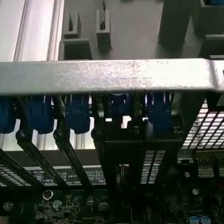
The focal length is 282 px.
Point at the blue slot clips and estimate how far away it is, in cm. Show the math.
Pixel: (77, 117)
Edges: (65, 114), (90, 113)
Apparent size = sqrt((90 - 65)^2 + (114 - 113)^2) = 25 px
Real size: about 1.2 cm
Depth = focal length * real size / apparent size = 282 * 1.2 / 25 = 13.5 cm
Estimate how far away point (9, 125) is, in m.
0.143
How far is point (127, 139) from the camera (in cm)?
15.0
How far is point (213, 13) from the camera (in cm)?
31.2
